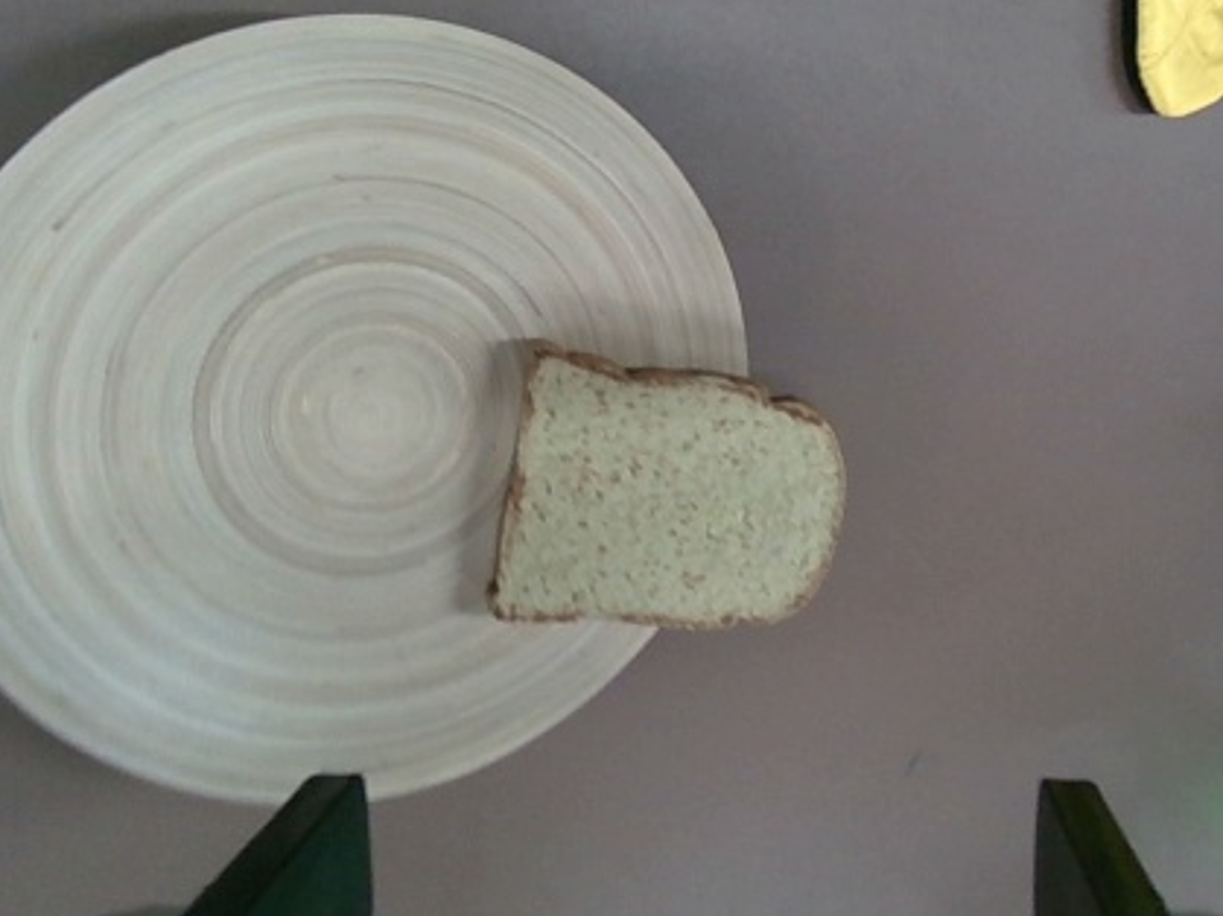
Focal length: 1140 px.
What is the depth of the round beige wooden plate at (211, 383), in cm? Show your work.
Physical size ≈ 30.0 cm
Edge pixels: (172, 783), (442, 24)
Apparent size = √((442 - 172)² + (783 - 24)²) = 806 px
Depth = focal length × physical size / apparent size = 1140 × 30.0 / 806 = 42.4 cm
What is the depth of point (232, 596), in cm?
43.0
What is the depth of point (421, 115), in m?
0.405
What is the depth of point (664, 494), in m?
0.483
